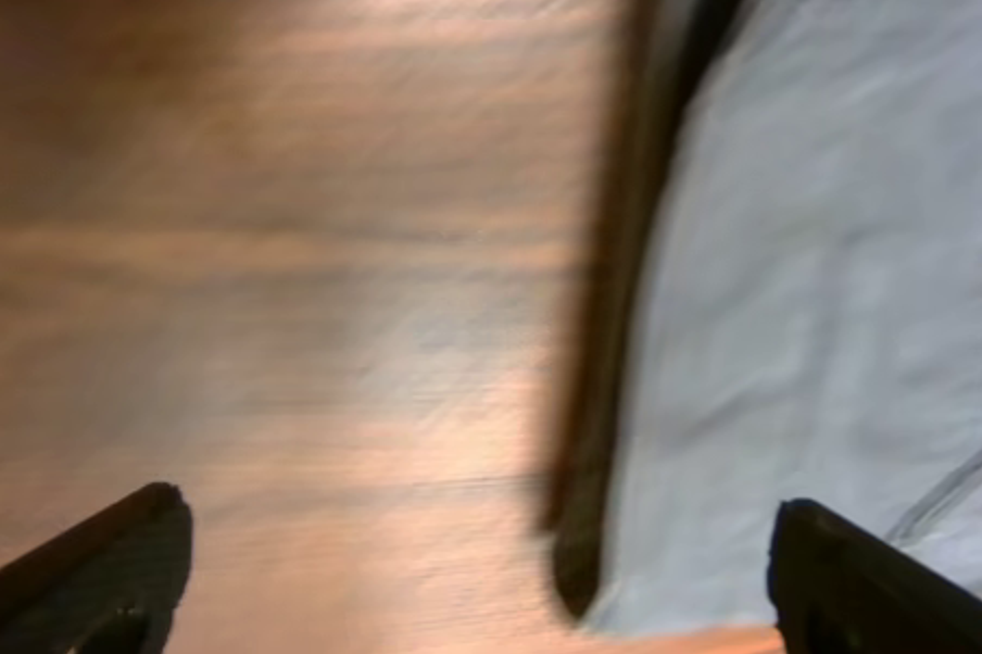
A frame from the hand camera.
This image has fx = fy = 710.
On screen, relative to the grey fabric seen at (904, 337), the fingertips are lower.
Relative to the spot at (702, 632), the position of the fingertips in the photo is higher.
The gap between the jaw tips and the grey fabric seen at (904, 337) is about 14.5 cm.
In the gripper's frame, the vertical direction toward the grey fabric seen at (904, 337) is down.
